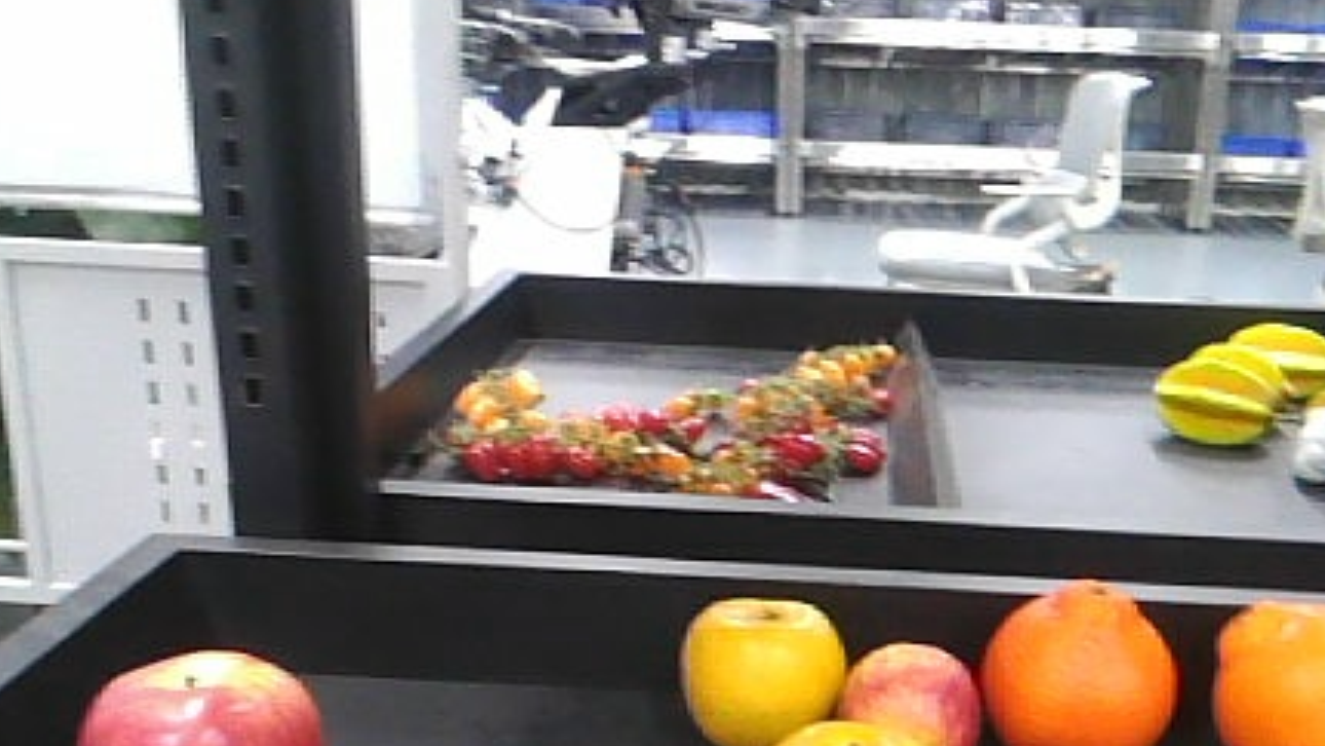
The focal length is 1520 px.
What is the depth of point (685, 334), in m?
1.58
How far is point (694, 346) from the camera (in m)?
1.57
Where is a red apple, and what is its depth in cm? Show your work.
Position in the image: (910, 685)
Endpoints: (854, 663), (982, 731)
Size in pixels = √((982 − 854)² + (731 − 663)²) = 145 px
Actual size ≈ 6.9 cm
Distance from the camera = focal length × actual size ÷ size in pixels = 1520 × 6.9 ÷ 145 = 72.3 cm
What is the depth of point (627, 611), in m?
0.82
